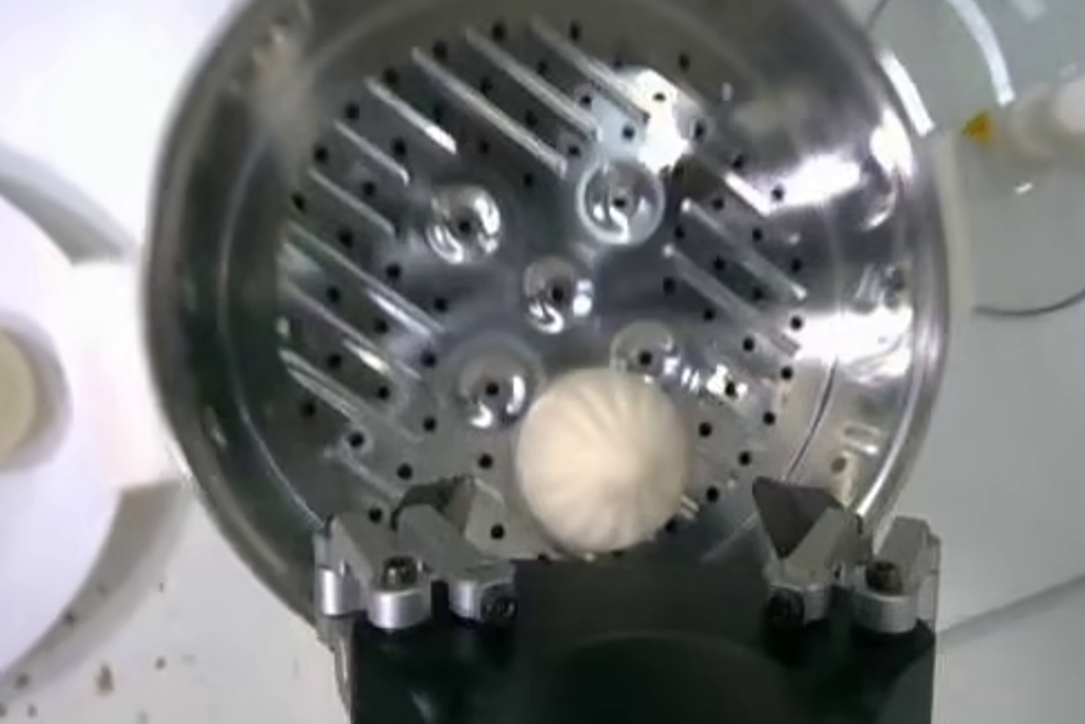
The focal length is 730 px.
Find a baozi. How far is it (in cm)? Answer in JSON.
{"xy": [608, 461], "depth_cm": 30.2}
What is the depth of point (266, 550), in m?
0.243
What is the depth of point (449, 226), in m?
0.322
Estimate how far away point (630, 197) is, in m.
0.340
